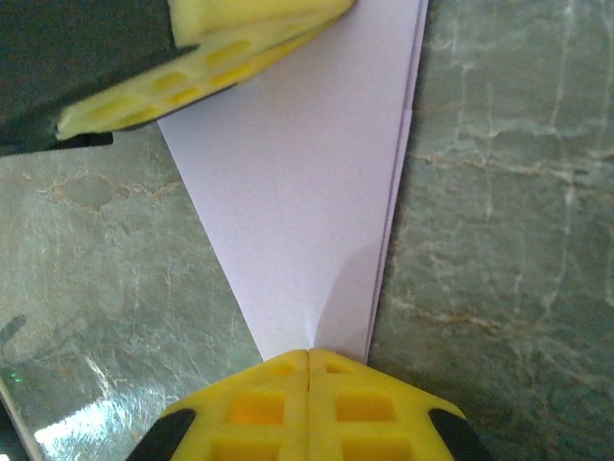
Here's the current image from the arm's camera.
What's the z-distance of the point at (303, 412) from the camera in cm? 6.3 cm
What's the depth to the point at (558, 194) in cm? 6.1 cm
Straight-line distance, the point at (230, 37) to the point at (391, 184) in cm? 4.1 cm
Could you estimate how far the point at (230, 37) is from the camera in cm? 6.1 cm
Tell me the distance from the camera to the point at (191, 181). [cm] 11.9 cm
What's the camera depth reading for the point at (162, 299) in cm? 13.6 cm
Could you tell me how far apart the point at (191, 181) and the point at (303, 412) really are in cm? 8.1 cm
